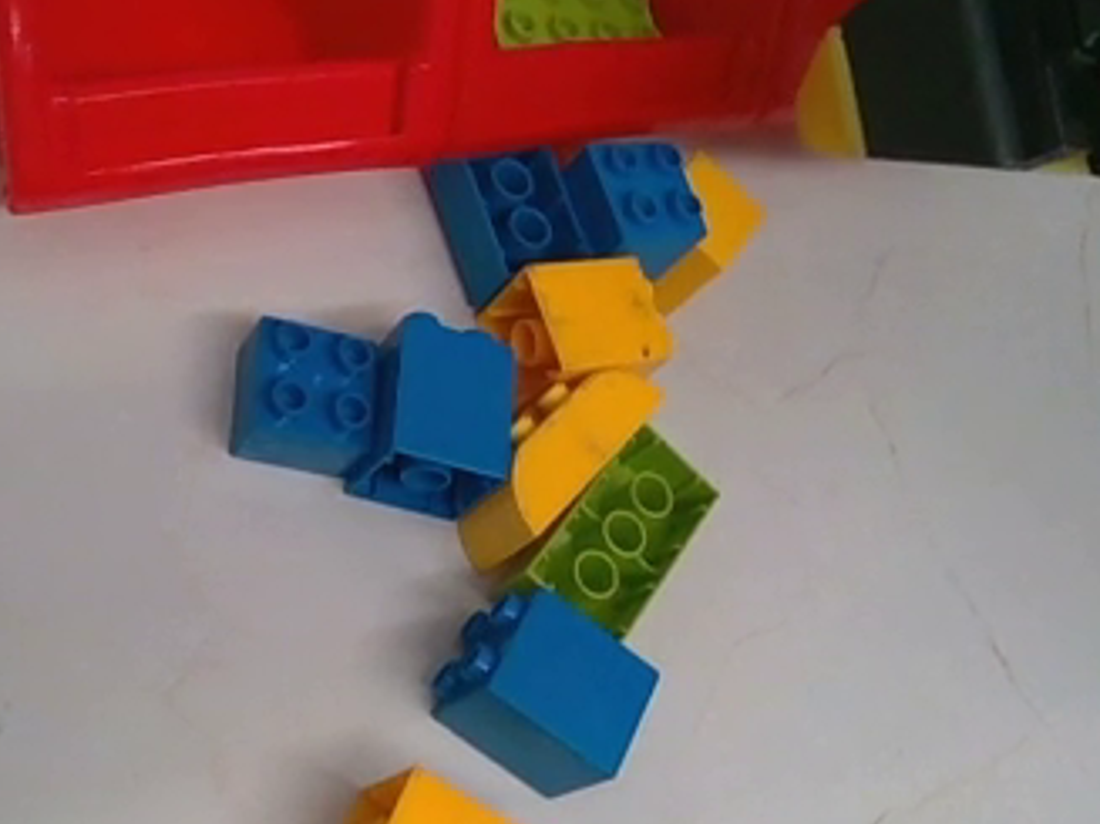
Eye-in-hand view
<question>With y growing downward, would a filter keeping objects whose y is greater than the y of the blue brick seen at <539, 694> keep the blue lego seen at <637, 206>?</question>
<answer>No</answer>
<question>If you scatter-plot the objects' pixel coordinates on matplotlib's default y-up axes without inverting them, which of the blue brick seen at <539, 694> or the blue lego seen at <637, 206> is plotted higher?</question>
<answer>The blue brick</answer>
